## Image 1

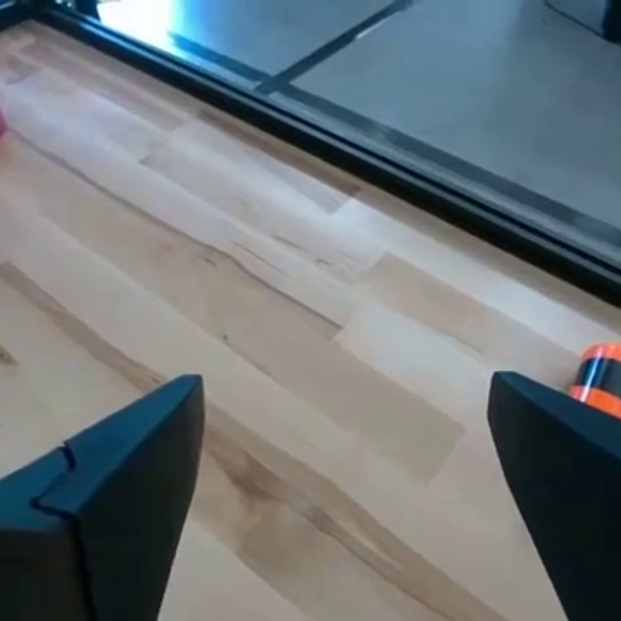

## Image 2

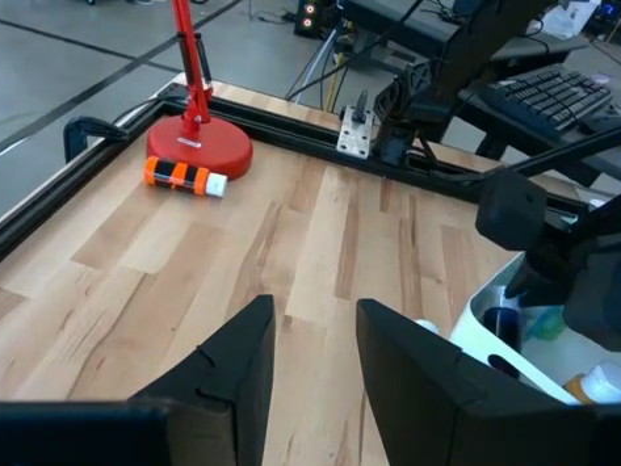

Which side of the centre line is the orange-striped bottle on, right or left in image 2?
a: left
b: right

a

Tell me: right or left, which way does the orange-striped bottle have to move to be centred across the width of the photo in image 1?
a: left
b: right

a

